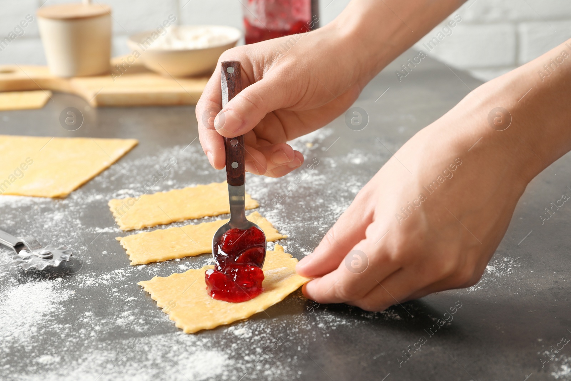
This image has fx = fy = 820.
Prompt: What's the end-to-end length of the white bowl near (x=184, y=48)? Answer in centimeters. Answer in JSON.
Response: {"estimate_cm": 12.6}

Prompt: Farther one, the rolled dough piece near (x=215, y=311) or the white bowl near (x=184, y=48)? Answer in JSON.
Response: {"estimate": "white bowl"}

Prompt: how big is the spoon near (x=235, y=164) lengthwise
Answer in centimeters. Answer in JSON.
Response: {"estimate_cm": 13.7}

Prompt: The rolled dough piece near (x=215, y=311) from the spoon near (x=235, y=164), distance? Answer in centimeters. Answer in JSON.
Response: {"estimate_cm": 9.9}

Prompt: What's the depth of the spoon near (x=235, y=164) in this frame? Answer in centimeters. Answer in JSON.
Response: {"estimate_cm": 54.3}

